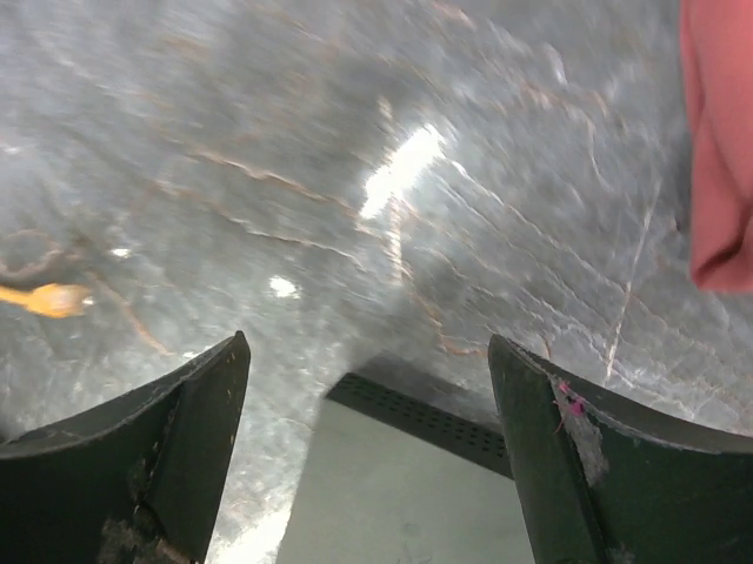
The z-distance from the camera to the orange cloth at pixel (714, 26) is 4 inches.
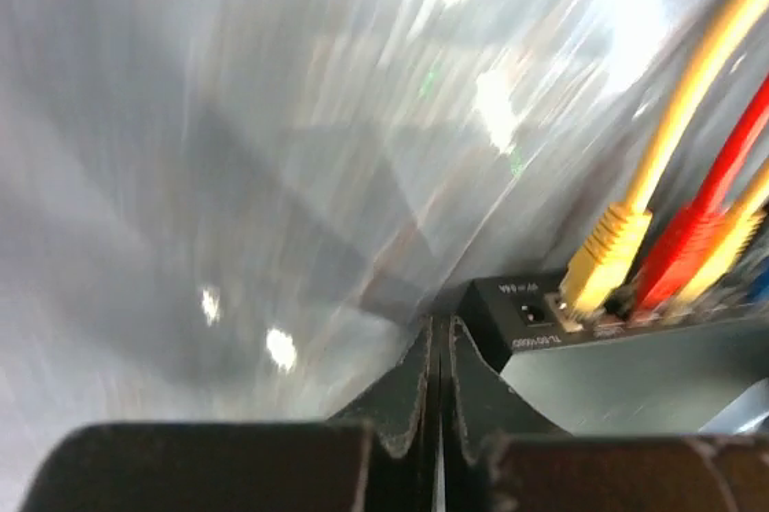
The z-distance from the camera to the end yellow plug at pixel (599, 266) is 6 inches.
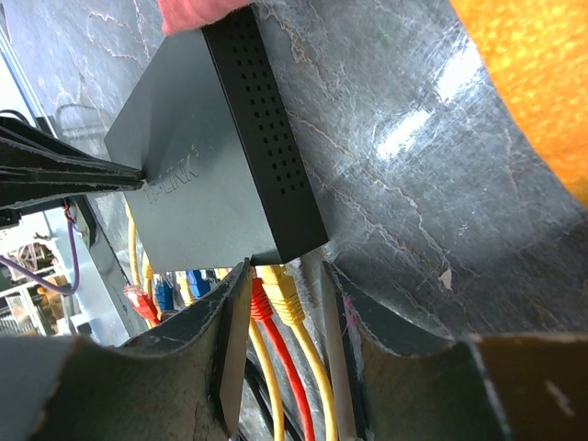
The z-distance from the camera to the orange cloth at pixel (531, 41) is 2 inches.
